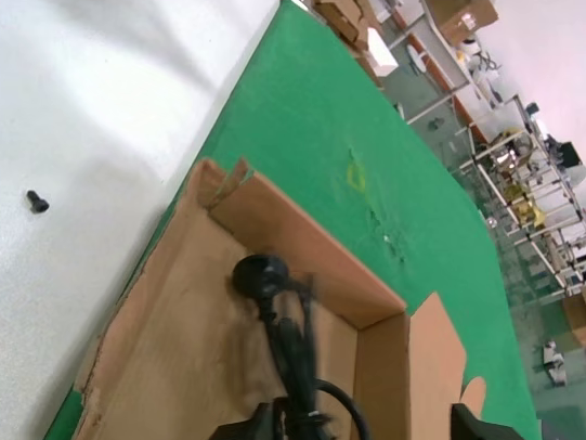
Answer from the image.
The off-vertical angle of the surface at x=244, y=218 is 4 degrees.
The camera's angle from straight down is 55 degrees.
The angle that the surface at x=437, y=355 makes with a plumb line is 73 degrees.
